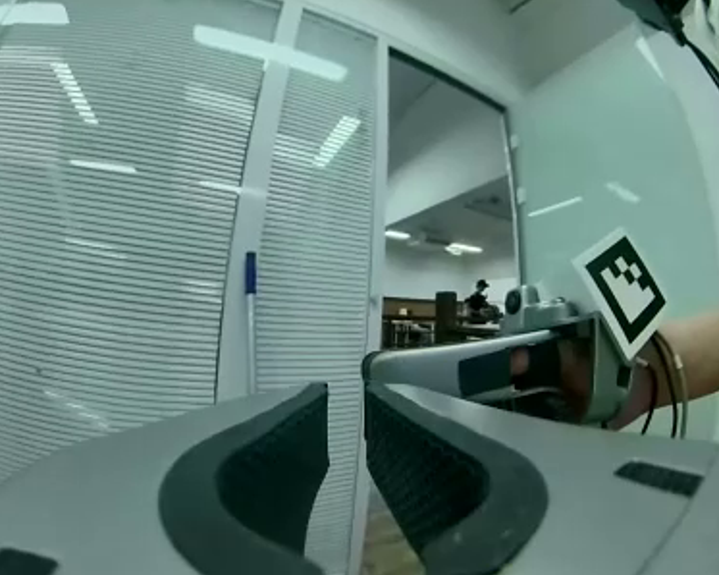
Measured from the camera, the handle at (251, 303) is 89.2 centimetres away.
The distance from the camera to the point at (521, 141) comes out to 162.3 centimetres.
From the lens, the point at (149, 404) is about 76.0 centimetres away.
